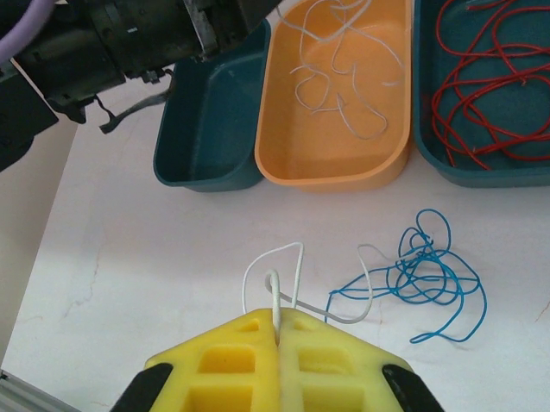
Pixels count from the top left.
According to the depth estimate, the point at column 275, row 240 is 40.9 centimetres from the camera.
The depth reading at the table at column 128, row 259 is 52.6 centimetres.
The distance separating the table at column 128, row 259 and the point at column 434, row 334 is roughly 43.5 centimetres.
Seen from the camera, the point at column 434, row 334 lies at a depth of 30.3 centimetres.
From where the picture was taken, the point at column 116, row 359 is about 47.7 centimetres away.
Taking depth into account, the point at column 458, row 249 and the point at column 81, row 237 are 59.2 centimetres apart.
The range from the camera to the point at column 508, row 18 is 34.8 centimetres.
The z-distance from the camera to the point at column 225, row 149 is 48.8 centimetres.
